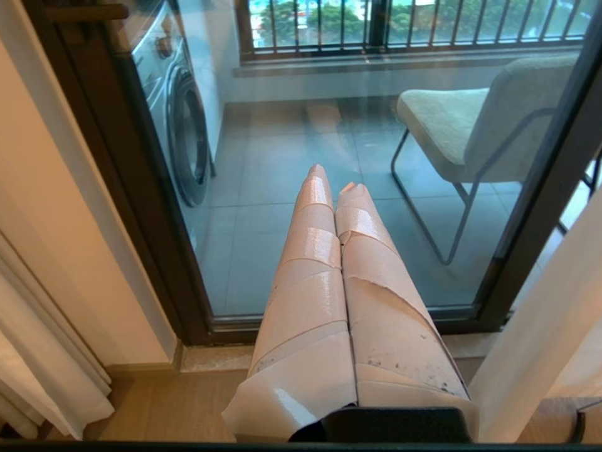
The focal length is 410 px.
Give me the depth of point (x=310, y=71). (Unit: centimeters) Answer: It's 76.4 cm away.
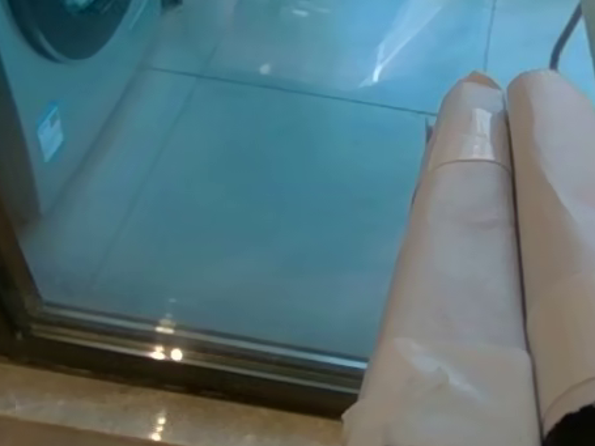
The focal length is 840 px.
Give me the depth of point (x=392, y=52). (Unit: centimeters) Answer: It's 83.9 cm away.
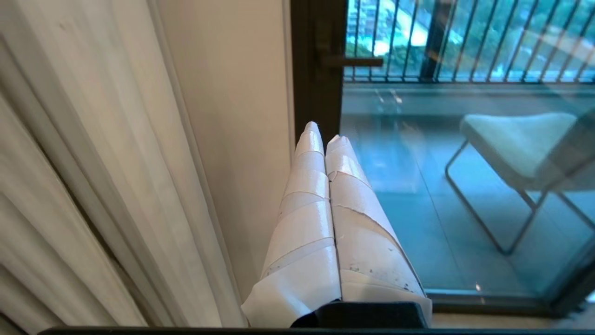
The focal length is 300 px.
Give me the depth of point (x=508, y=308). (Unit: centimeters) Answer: It's 114.8 cm away.
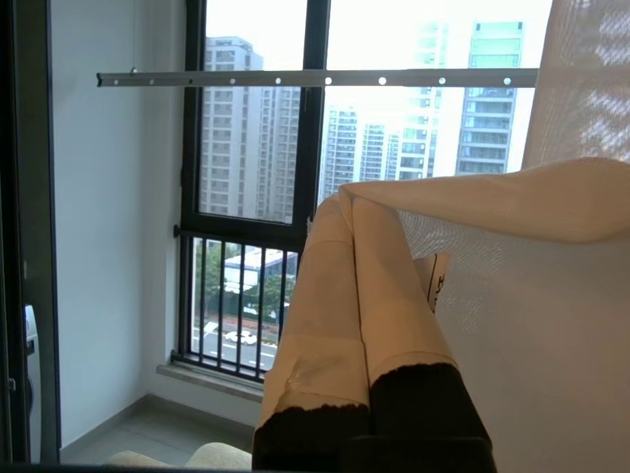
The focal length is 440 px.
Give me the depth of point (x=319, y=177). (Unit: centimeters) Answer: It's 220.7 cm away.
